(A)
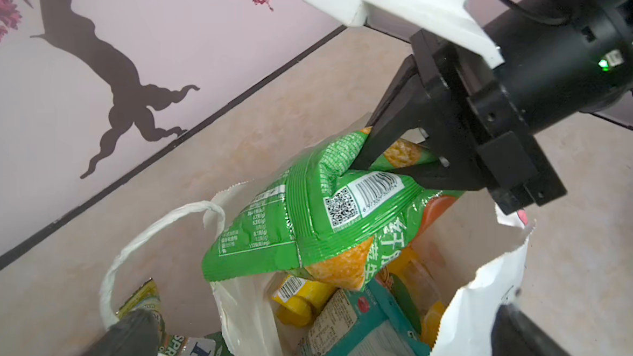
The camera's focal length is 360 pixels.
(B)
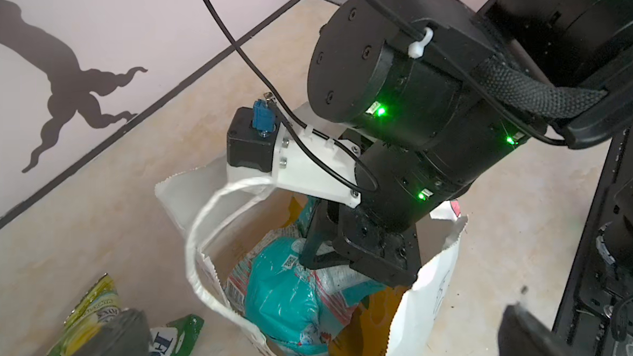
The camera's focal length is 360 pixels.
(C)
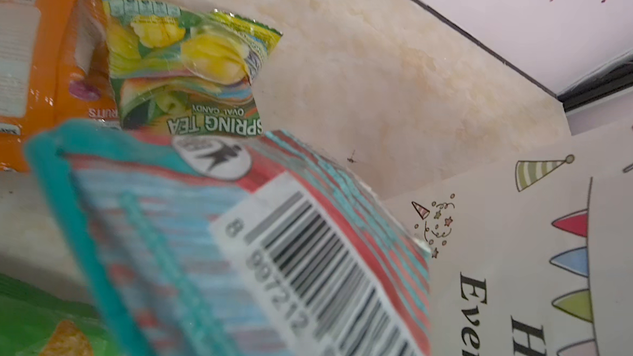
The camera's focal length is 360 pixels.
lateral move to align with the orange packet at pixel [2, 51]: left: 18.0 cm
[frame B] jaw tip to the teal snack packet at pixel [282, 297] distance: 21.6 cm
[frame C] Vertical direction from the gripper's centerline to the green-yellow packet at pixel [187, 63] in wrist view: up
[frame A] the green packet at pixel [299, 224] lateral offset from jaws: left: 0.7 cm
